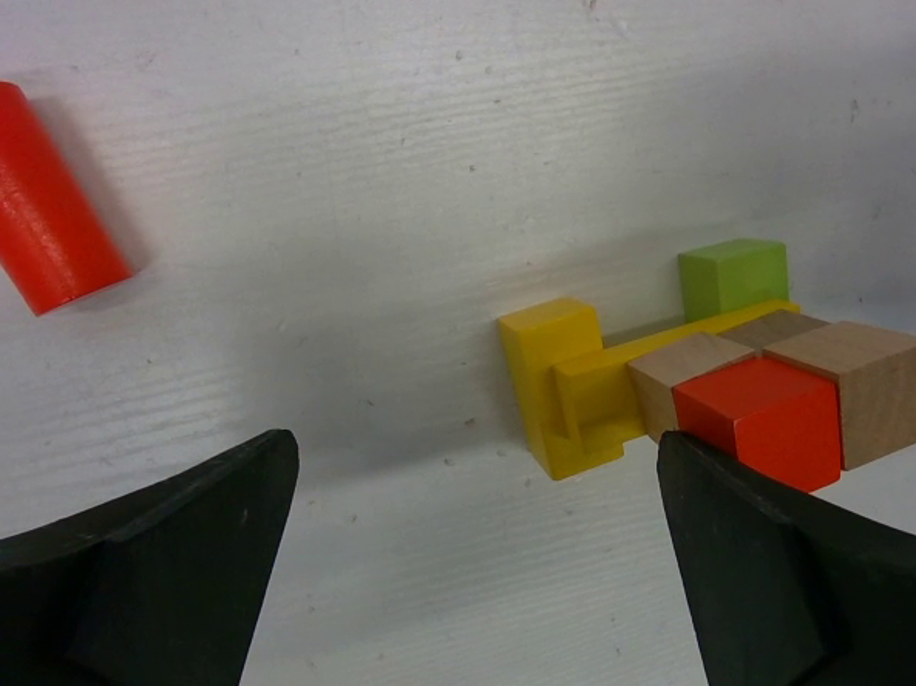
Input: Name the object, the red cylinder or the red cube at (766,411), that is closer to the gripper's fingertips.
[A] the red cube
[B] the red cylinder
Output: A
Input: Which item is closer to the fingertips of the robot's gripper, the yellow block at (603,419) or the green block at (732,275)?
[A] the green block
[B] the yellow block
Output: B
